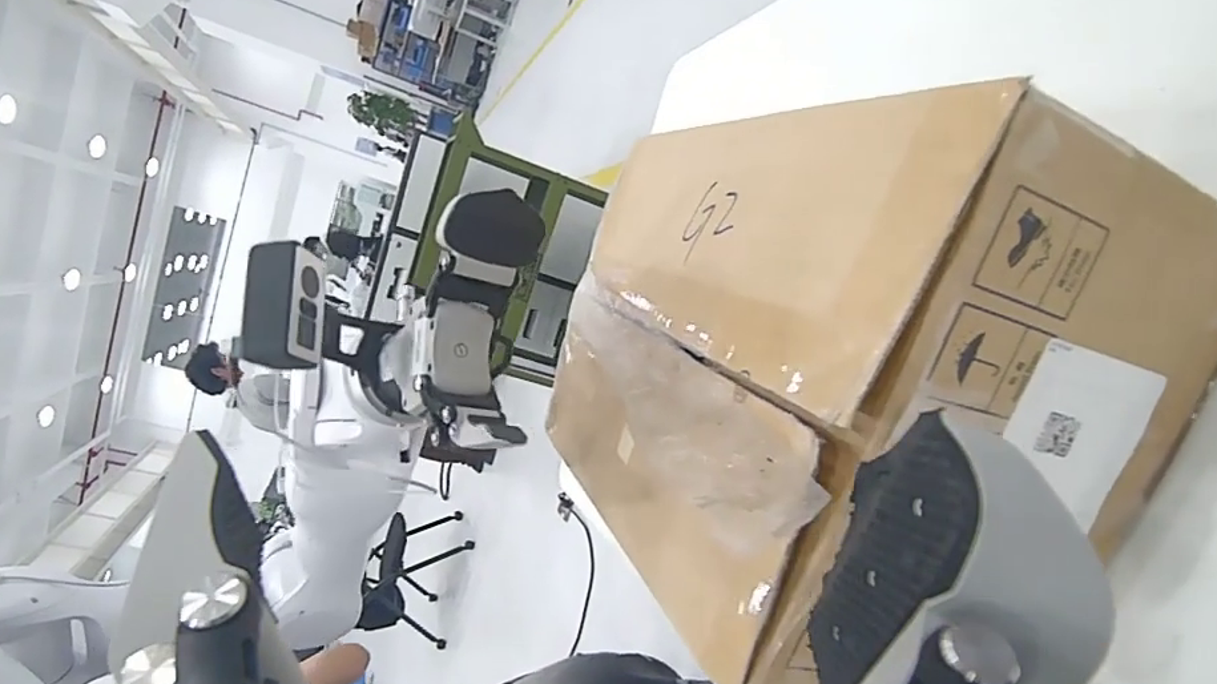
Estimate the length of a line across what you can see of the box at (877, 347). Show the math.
True size ≈ 24.3 cm
Edges: (689, 642), (1041, 92)
Size in pixels = √((1041 - 689)² + (642 - 92)²) = 653 px
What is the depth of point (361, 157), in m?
6.072
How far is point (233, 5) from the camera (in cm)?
526.7
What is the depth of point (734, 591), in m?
0.260
